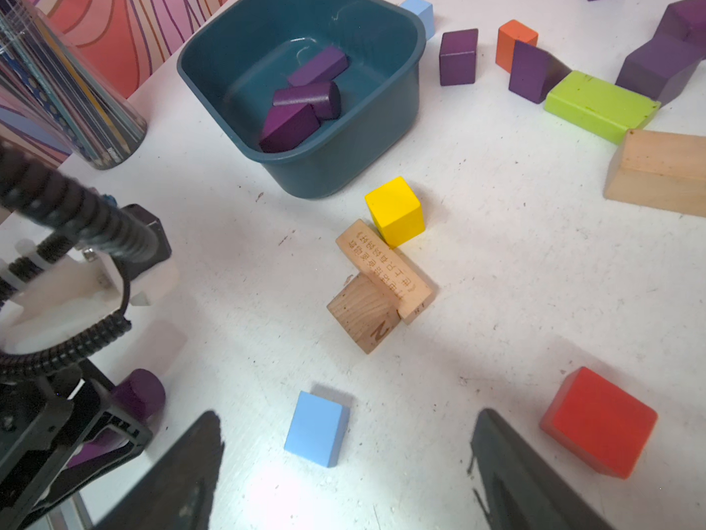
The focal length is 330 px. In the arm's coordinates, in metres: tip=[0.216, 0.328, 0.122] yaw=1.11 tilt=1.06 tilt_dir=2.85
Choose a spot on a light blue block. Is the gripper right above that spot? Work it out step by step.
Light blue block: pixel (317, 429)
Where the gripper would land: (404, 450)
Error right in the image ≈ -0.047 m
Error up in the image ≈ 0.010 m
Image right, in the arm's axes = (cos(yaw), sin(yaw)) = (cos(1.11), sin(1.11)) = (0.445, 0.896)
Image up, in the arm's axes = (-sin(yaw), cos(yaw)) = (-0.896, 0.445)
Move = error right * image right + error up * image up = -0.047 * (0.445, 0.896) + 0.010 * (-0.896, 0.445) = (-0.030, -0.038) m
Goal = tip + move = (0.216, 0.328) + (-0.030, -0.038) = (0.186, 0.290) m
Distance to move = sqrt((-0.030)^2 + (-0.038)^2) = 0.048 m
Lined up (within 0.02 m)? 0.048 >= 0.02, so no
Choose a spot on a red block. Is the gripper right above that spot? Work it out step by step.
Red block: pixel (600, 421)
Where the gripper would land: (404, 450)
Error right in the image ≈ 0.090 m
Error up in the image ≈ 0.009 m
Image right, in the arm's axes = (cos(yaw), sin(yaw)) = (cos(1.11), sin(1.11)) = (0.445, 0.896)
Image up, in the arm's axes = (-sin(yaw), cos(yaw)) = (-0.896, 0.445)
Move = error right * image right + error up * image up = 0.090 * (0.445, 0.896) + 0.009 * (-0.896, 0.445) = (0.032, 0.085) m
Goal = tip + move = (0.216, 0.328) + (0.032, 0.085) = (0.248, 0.413) m
Distance to move = sqrt(0.032^2 + 0.085^2) = 0.091 m
Lined up (within 0.02 m)? 0.091 >= 0.02, so no
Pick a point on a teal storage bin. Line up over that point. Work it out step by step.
Teal storage bin: pixel (401, 71)
Where the gripper would land: (404, 450)
Error right in the image ≈ 0.027 m
Error up in the image ≈ 0.210 m
Image right, in the arm's axes = (cos(yaw), sin(yaw)) = (cos(1.11), sin(1.11)) = (0.445, 0.896)
Image up, in the arm's axes = (-sin(yaw), cos(yaw)) = (-0.896, 0.445)
Move = error right * image right + error up * image up = 0.027 * (0.445, 0.896) + 0.210 * (-0.896, 0.445) = (-0.176, 0.118) m
Goal = tip + move = (0.216, 0.328) + (-0.176, 0.118) = (0.040, 0.446) m
Distance to move = sqrt((-0.176)^2 + 0.118^2) = 0.212 m
Already lined up (within 0.02 m)? 0.212 >= 0.02, so no
